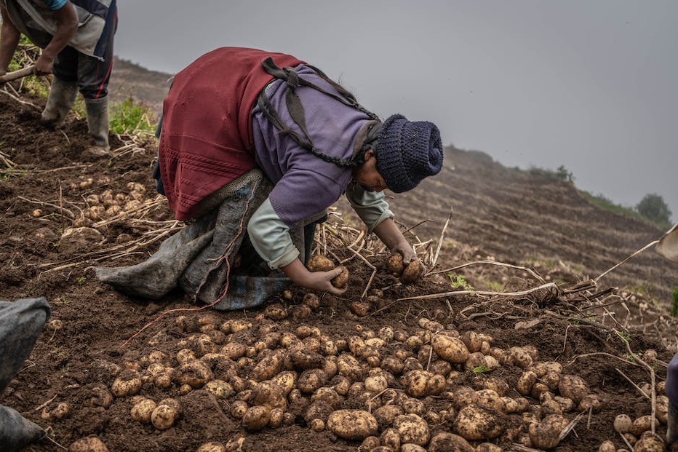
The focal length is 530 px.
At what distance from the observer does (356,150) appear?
224 cm

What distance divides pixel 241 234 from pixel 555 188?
26.1 ft

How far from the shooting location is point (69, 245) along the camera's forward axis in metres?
3.07

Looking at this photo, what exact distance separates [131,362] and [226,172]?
0.91 metres

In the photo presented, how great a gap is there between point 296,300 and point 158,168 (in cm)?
101

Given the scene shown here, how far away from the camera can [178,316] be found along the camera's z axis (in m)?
2.45

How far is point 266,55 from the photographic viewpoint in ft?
8.65

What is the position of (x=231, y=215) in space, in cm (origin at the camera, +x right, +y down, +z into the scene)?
(-51, -5, 253)

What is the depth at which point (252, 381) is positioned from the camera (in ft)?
6.53

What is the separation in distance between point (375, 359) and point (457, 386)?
13.1 inches

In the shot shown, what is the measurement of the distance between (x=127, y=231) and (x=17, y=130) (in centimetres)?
191

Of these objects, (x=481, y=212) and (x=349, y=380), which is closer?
(x=349, y=380)

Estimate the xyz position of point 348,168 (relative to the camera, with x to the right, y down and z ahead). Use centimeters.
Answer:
(4, -25, 230)

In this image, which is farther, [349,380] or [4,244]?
[4,244]

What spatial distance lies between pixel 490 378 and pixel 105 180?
125 inches

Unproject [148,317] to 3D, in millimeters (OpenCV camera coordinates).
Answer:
(-902, 433, 2517)

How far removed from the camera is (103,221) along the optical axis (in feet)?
11.0

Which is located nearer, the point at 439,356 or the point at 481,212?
the point at 439,356

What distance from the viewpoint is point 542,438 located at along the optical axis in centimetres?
174

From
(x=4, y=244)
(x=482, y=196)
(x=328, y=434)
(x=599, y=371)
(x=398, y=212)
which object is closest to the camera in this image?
(x=328, y=434)

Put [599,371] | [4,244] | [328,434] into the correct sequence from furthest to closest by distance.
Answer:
1. [4,244]
2. [599,371]
3. [328,434]

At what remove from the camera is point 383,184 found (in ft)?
7.82

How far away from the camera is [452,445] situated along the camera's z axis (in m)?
1.68
